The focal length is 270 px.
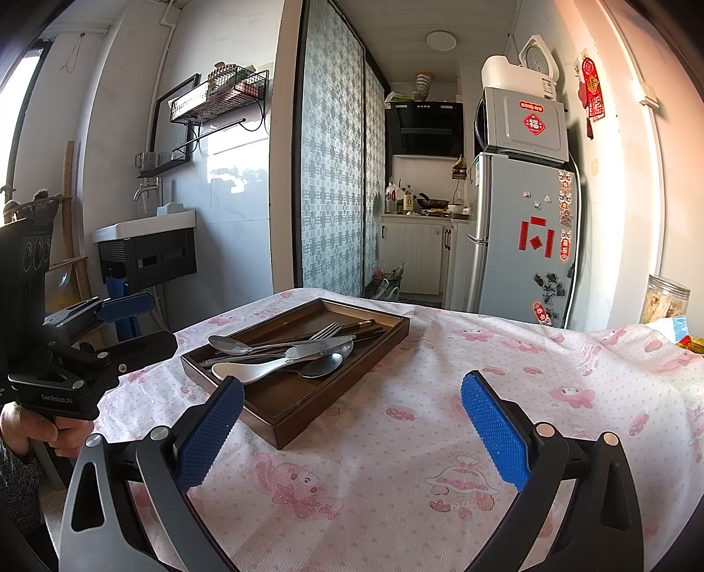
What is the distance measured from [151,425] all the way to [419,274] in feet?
7.152

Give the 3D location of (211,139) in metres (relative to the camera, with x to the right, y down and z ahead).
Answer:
(-0.519, -0.551, 0.804)

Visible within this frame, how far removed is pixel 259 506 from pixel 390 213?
2279 millimetres

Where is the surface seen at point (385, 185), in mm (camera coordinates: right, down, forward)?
(327, -968, 2483)

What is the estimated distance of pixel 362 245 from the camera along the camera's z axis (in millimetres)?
1896

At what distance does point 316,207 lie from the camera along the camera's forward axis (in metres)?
1.192

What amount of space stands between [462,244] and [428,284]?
998mm

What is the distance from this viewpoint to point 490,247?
82.5cm

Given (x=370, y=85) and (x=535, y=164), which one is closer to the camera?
(x=535, y=164)

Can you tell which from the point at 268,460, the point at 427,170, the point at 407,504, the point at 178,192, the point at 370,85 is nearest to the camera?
the point at 407,504

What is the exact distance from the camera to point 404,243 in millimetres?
2190

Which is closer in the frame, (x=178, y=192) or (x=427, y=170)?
(x=178, y=192)

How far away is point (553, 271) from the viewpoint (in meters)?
0.756

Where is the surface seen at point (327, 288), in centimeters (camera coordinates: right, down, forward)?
(-12.8, 1.1, 140.4)

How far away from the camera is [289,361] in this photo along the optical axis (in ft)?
0.955

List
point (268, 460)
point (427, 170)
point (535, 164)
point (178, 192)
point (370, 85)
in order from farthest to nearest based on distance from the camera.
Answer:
point (427, 170) > point (370, 85) > point (178, 192) > point (535, 164) > point (268, 460)

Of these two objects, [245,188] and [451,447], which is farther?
[245,188]

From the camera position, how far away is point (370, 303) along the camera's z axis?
54.0 cm

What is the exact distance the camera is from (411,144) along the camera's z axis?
92.08 inches

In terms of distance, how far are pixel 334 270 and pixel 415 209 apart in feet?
3.803

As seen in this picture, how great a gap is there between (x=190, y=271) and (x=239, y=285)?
0.262 m

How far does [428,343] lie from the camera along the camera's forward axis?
0.370m

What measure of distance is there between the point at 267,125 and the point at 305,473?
88.9 cm
